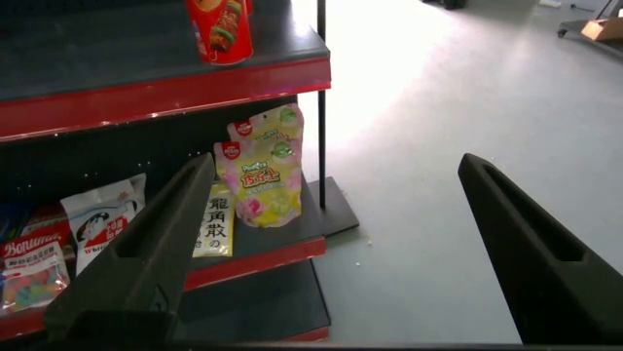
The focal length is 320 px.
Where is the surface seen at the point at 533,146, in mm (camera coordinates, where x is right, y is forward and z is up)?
(1302, 1834, 171)

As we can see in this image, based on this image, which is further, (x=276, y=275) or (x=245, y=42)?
(x=276, y=275)

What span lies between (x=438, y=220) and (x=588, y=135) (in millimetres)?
1284

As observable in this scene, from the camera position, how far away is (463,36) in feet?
9.321

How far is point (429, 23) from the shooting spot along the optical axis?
302.6 cm

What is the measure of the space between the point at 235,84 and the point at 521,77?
2641mm

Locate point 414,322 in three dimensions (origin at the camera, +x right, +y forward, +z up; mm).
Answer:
(375, 1141, -526)

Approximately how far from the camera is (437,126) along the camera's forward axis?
1.948 meters

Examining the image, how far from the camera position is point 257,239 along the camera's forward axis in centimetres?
72.3

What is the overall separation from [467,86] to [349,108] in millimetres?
910

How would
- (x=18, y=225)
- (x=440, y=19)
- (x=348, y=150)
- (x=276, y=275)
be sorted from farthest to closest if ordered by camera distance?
(x=440, y=19) → (x=348, y=150) → (x=276, y=275) → (x=18, y=225)

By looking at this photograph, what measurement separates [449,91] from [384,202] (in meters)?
1.168

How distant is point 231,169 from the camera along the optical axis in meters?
0.649

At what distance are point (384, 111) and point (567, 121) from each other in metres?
1.159

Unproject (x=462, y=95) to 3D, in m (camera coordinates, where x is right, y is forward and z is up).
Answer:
(1.054, 2.182, 0.558)

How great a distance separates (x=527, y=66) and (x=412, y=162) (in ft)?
5.132

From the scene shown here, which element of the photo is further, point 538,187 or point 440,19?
point 440,19

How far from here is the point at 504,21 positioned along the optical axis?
3.065 metres

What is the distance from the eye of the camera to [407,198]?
5.079 ft

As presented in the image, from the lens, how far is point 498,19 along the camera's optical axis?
312.1cm

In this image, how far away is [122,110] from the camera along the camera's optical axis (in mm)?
366

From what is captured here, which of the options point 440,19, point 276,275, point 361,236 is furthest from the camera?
point 440,19

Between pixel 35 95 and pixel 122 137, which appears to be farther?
pixel 122 137
